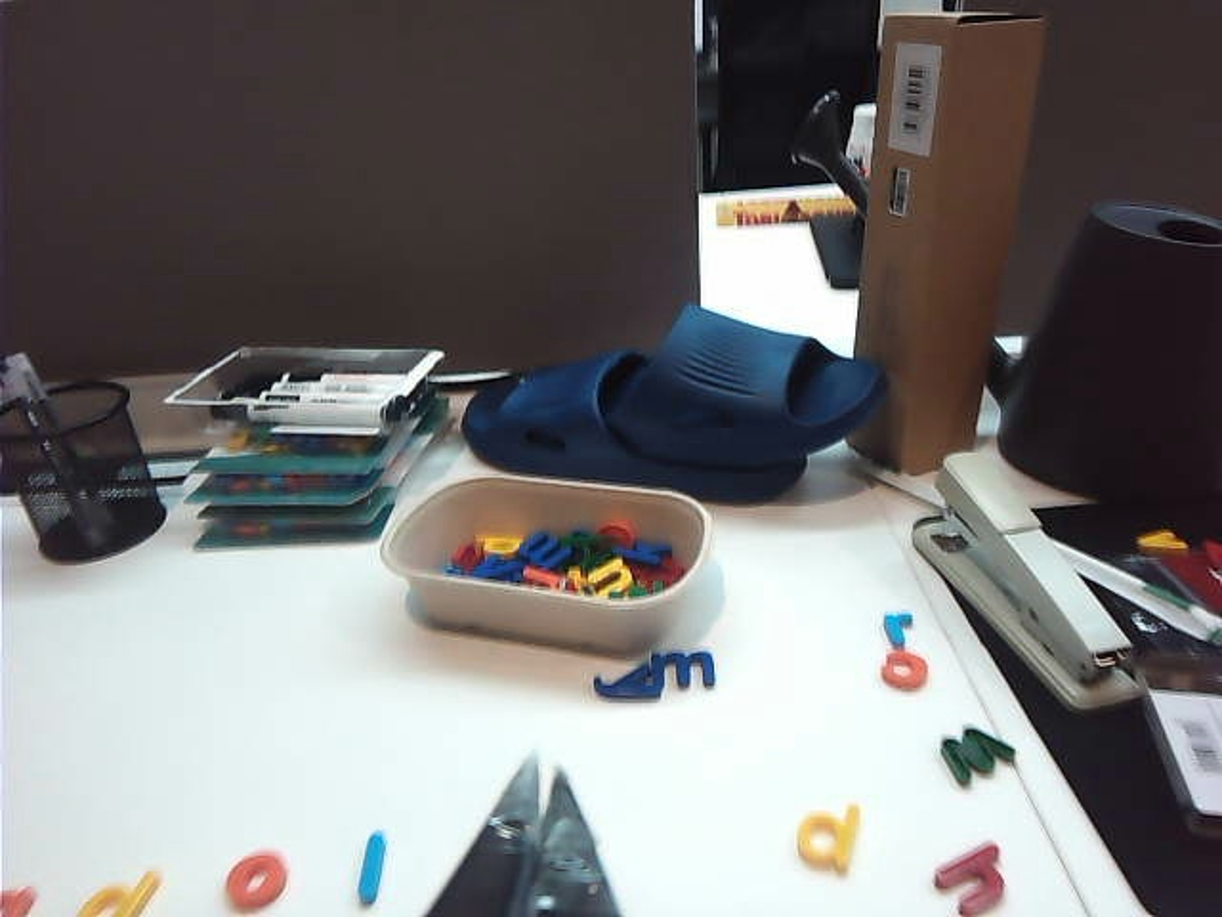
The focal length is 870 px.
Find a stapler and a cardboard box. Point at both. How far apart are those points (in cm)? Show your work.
Stapler: pixel (990, 549), depth ≈ 48.3 cm
Cardboard box: pixel (961, 71), depth ≈ 49.3 cm
Gap in the image plane ≈ 26.9 cm
Depth gap = 49.3 − 48.3 = 1.0 cm
Straight-line distance = √(gap in the image plane² + depth gap²) = √(26.9² + 1.0²) = 26.9 cm
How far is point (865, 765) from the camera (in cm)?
40.4
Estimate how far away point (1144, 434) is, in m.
0.563
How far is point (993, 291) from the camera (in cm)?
57.2
